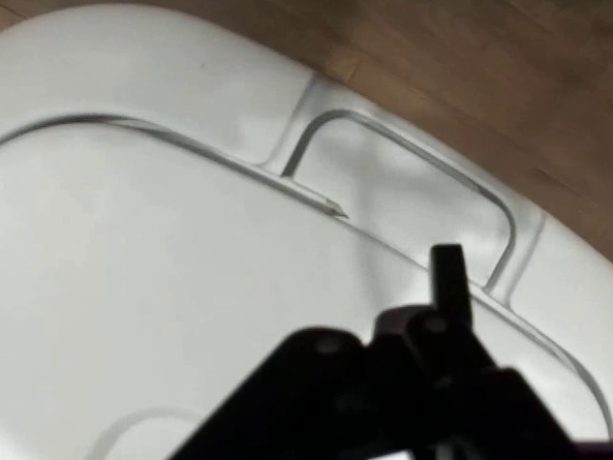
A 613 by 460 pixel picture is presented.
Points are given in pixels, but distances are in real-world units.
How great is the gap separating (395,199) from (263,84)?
0.061 m

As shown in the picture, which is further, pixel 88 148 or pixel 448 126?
pixel 448 126

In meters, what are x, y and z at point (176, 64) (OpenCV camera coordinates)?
(-0.043, -0.057, 0.254)

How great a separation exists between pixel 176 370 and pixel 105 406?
0.088 ft

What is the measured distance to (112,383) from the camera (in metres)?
0.266

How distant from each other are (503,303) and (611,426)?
0.208ft

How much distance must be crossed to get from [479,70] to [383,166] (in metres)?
0.561

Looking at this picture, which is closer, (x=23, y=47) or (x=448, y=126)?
(x=23, y=47)

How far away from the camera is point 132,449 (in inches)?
10.52

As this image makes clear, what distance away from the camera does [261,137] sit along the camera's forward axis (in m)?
0.256

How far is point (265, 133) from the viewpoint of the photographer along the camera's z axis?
256 mm

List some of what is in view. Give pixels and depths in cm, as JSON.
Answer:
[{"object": "button", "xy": [407, 187], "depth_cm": 25.6}]

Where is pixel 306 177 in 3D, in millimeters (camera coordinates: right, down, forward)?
(1, -19, 258)

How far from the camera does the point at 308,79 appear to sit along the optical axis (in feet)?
0.825

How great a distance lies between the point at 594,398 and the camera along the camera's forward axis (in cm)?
25.2

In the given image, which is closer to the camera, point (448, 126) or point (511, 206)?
point (511, 206)

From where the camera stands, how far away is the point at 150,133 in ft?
0.847

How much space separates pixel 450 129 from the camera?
77.6cm
